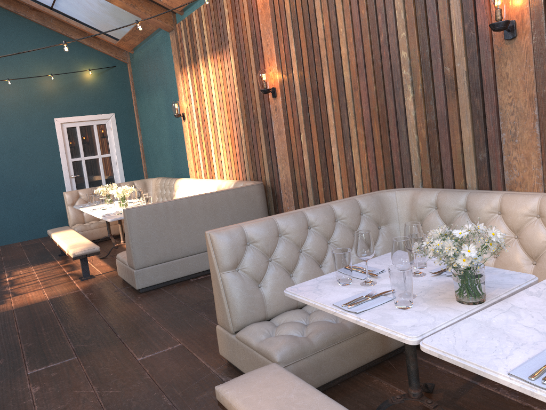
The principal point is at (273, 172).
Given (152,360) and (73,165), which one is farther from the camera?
(73,165)

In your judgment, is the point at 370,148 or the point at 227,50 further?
the point at 227,50

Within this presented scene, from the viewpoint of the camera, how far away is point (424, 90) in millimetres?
3489

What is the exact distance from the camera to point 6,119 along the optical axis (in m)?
8.63

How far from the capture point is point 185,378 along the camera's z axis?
2.88 meters

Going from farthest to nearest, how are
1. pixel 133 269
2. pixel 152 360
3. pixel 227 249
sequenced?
pixel 133 269
pixel 152 360
pixel 227 249

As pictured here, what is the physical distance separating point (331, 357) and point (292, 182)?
9.19ft

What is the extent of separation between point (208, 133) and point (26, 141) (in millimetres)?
4137

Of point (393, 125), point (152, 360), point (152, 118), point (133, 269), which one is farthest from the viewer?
point (152, 118)

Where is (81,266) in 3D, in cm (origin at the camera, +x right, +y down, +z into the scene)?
(-222, 109, 548)

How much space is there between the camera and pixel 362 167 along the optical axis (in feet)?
13.8

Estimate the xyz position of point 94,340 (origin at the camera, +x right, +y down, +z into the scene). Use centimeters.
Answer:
(-137, 129, 363)

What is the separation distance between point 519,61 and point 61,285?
5029 millimetres

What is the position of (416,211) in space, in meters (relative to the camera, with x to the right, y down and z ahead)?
(1.04, 0.28, 3.42)

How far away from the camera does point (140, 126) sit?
9816 millimetres

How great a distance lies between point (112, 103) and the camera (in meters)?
9.60

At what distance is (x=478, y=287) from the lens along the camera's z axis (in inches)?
69.5

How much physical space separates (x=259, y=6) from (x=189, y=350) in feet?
12.0

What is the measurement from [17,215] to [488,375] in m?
9.12

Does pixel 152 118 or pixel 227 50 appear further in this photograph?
pixel 152 118

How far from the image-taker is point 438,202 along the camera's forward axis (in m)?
3.29

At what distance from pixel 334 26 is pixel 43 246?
6310 mm

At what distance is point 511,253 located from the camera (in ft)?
9.12
